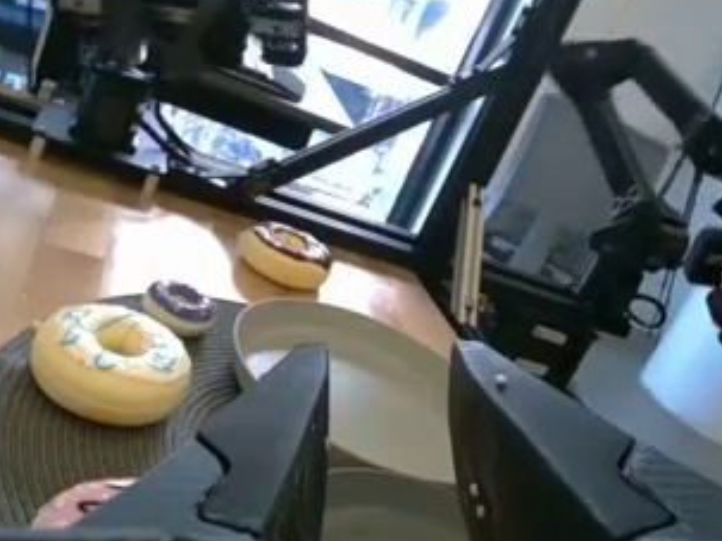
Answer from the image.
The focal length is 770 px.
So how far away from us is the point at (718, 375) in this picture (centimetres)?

248 centimetres

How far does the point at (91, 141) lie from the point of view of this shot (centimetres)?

75 centimetres

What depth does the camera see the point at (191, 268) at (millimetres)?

639 millimetres

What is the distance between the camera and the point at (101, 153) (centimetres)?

74 centimetres

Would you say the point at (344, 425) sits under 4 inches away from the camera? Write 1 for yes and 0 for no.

1

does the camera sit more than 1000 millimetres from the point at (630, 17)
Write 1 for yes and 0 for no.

1

